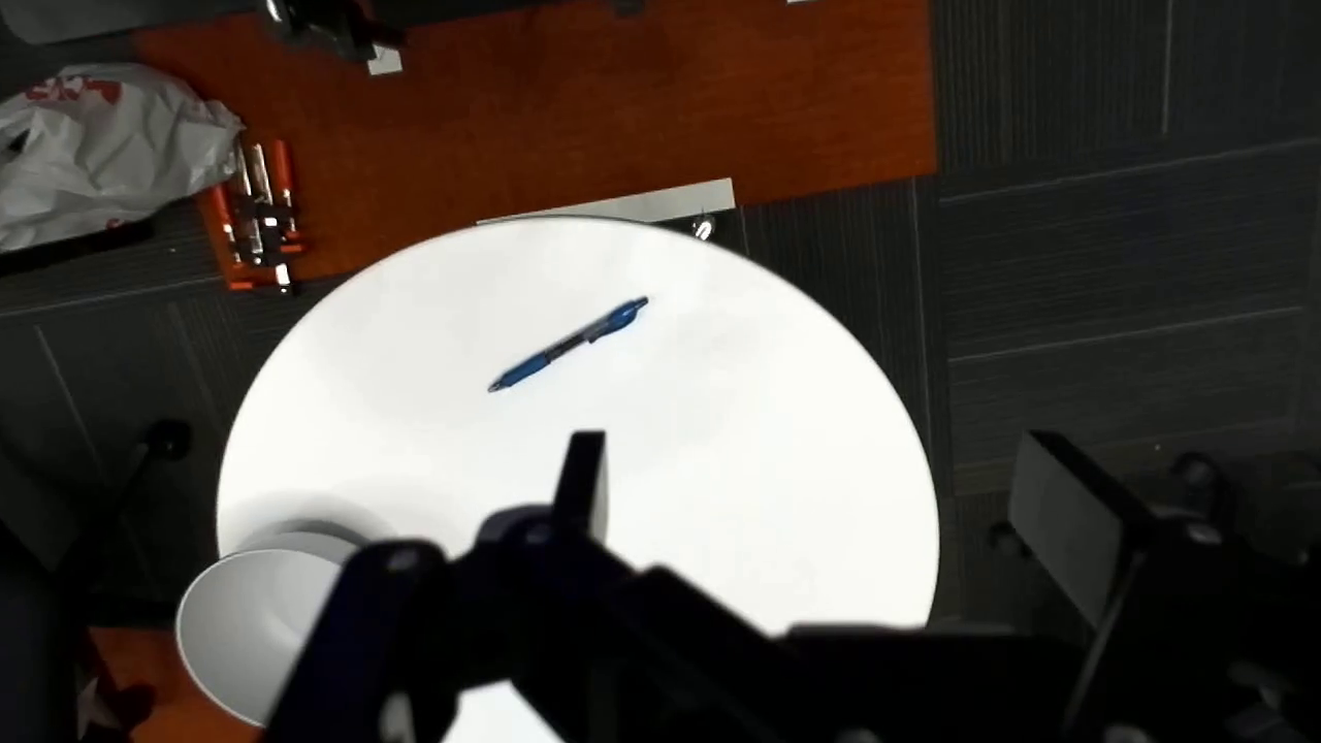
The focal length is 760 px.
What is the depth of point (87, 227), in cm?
114.0
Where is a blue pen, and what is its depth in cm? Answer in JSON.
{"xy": [569, 345], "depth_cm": 57.7}
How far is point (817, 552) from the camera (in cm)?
65.5
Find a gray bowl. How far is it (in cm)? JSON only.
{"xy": [245, 621], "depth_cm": 63.7}
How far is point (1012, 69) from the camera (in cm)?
126.2
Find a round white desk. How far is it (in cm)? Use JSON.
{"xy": [744, 423], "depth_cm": 61.0}
